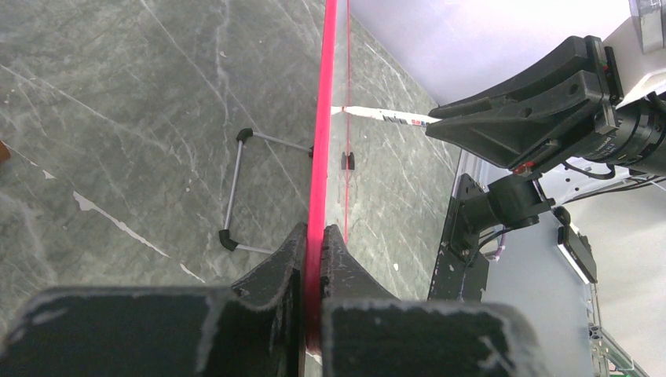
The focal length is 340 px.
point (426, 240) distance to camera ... 56.2 centimetres
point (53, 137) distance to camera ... 30.4 centimetres
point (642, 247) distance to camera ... 89.9 centimetres
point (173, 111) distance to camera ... 38.0 centimetres
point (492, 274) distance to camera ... 63.5 centimetres
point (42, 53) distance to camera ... 32.4 centimetres
